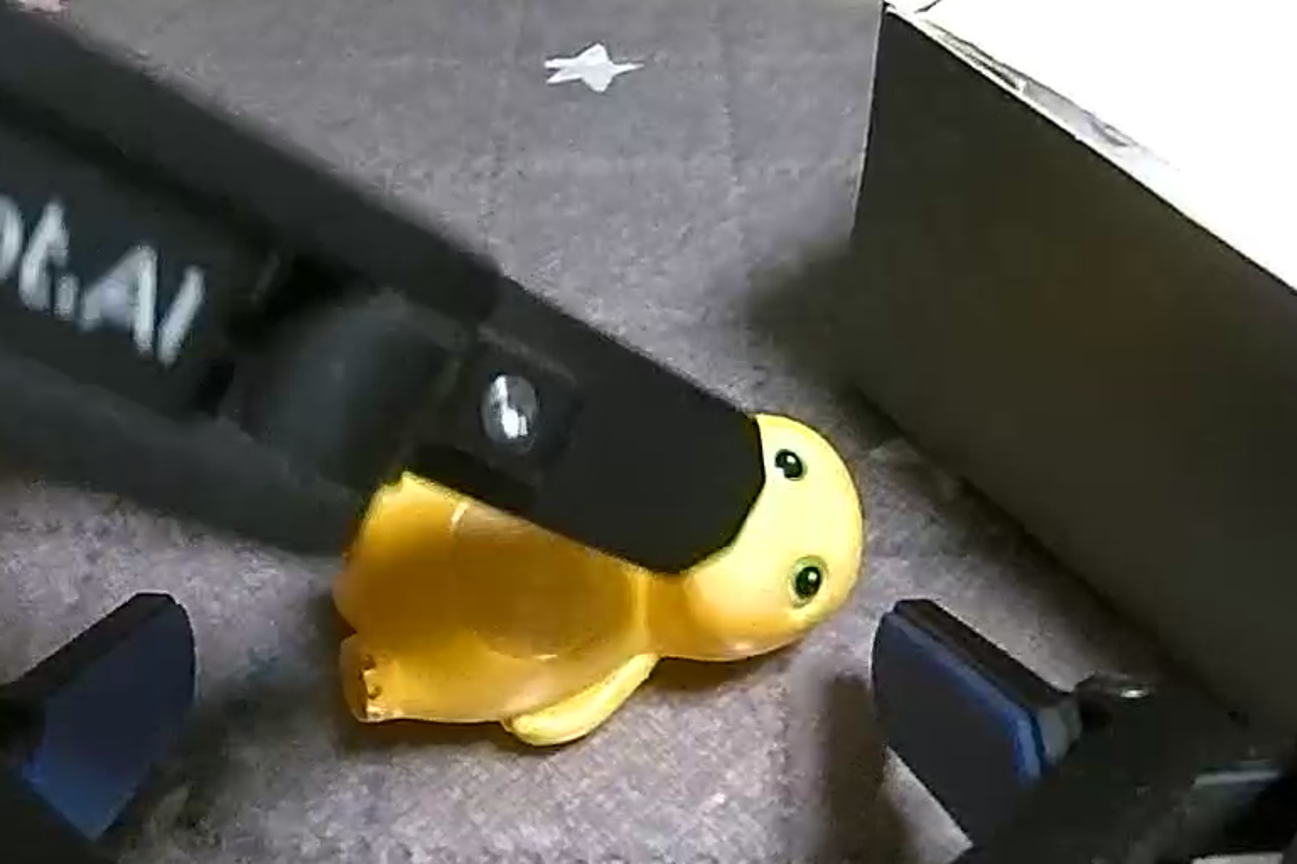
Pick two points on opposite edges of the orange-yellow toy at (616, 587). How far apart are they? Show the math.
Real size ≈ 6.3 cm
Opposite edges: (353, 633), (860, 546)
Apparent size = √((860 - 353)² + (633 - 546)²) = 514 px
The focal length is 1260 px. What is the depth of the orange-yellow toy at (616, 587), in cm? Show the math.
Distance from the camera = focal length · real size / apparent size = 1260 · 6.3 / 514 = 15.4 cm
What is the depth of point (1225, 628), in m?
0.149
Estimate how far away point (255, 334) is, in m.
0.061
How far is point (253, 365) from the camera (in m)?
0.061
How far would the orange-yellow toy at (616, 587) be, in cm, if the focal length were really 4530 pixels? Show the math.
Distance from the camera = focal length · real size / apparent size = 4530 · 6.3 / 514 = 55.5 cm
